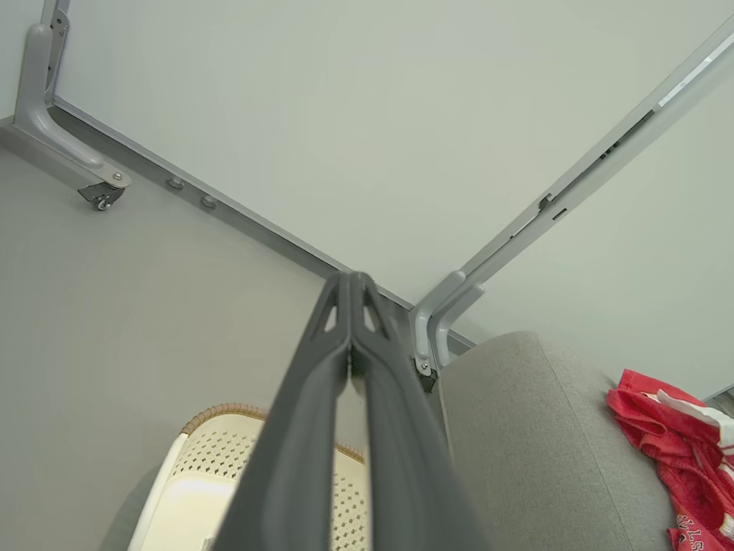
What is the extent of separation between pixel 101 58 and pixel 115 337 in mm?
525

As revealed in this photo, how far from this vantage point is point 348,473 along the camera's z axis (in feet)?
1.663

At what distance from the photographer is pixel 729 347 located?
1.117 m

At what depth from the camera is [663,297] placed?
1.000m

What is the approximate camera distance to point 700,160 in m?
0.782

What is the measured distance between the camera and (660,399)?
57.1 cm

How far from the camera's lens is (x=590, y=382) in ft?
2.122

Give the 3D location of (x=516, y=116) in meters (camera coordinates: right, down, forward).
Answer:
(0.287, -0.306, 0.731)

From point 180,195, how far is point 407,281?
591 mm

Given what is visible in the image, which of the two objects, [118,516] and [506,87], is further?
[506,87]

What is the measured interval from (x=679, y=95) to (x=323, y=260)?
2.686 feet

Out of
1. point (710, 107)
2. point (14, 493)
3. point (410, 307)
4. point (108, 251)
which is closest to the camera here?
point (14, 493)

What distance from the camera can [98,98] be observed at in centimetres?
68.4

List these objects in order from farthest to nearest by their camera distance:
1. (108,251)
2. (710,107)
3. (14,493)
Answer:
(710,107) > (108,251) > (14,493)

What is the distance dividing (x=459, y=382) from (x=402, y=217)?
37.0 cm

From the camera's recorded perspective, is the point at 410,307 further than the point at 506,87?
Yes

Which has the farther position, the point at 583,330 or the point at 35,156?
the point at 583,330

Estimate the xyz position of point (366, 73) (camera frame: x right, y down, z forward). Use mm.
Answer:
(0, -369, 675)

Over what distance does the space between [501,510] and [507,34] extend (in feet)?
2.473

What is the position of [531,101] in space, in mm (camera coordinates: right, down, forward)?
(308, -328, 714)

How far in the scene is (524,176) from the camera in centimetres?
80.6

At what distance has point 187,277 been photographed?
0.711m

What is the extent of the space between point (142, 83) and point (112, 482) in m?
0.680
